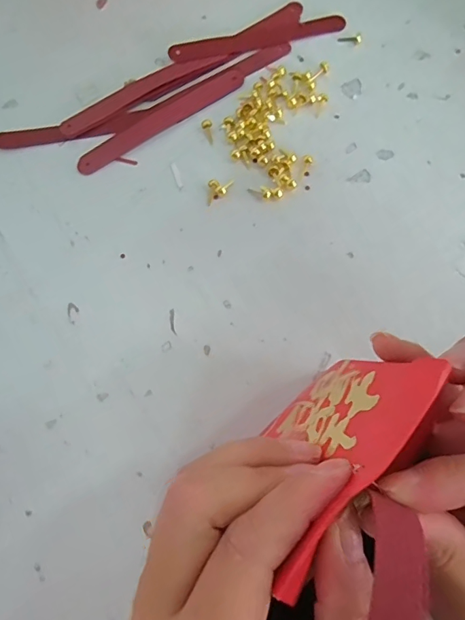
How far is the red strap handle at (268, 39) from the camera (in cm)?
32.0
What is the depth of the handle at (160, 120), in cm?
30.4
